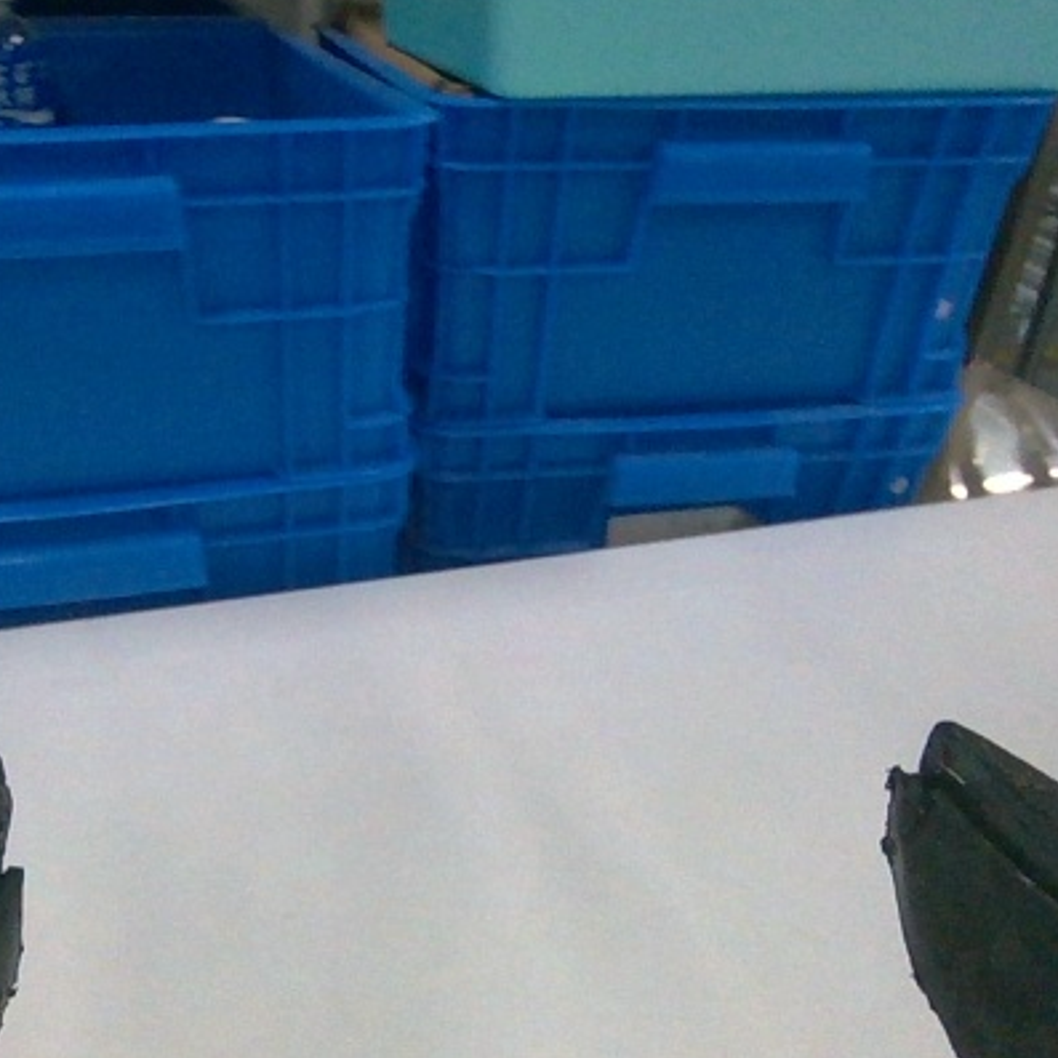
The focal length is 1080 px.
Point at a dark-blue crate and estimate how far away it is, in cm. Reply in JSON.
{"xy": [630, 254], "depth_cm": 51.6}
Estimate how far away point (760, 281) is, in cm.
53.9
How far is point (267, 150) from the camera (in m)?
0.417
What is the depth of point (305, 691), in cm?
44.6
